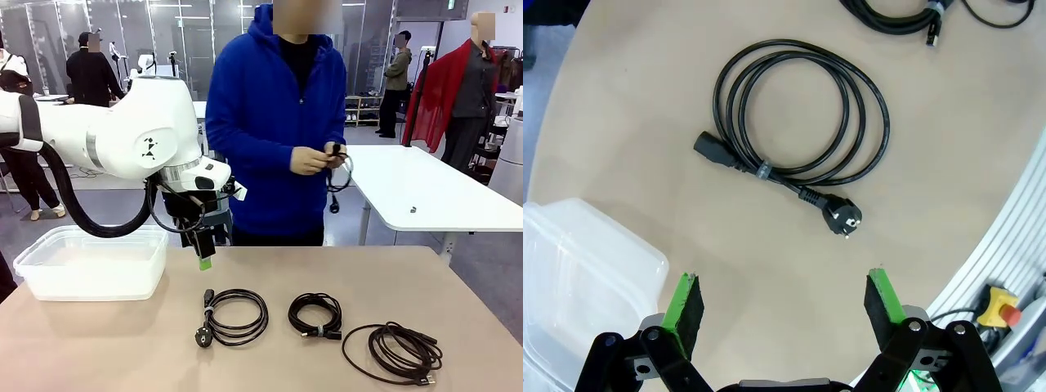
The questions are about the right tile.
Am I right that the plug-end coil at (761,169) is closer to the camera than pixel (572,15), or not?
Yes.
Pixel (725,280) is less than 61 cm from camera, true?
Yes.
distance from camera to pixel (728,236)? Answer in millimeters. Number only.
344
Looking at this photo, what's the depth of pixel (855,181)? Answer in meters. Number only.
0.31
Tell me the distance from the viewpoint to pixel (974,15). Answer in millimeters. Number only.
248
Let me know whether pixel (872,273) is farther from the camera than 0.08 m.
Yes.
